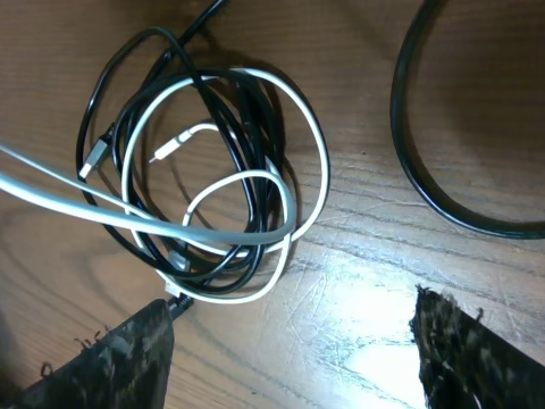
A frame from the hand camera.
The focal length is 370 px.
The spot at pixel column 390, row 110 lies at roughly 0.151 m from the camera.
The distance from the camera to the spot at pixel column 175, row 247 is 0.214 m.
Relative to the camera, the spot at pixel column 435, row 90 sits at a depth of 0.142 m.
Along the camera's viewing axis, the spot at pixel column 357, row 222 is 0.165 m out.
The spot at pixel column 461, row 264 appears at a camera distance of 0.147 m.
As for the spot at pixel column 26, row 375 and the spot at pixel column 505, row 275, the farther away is the spot at pixel column 26, row 375.
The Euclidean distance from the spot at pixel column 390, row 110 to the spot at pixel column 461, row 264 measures 0.069 m.
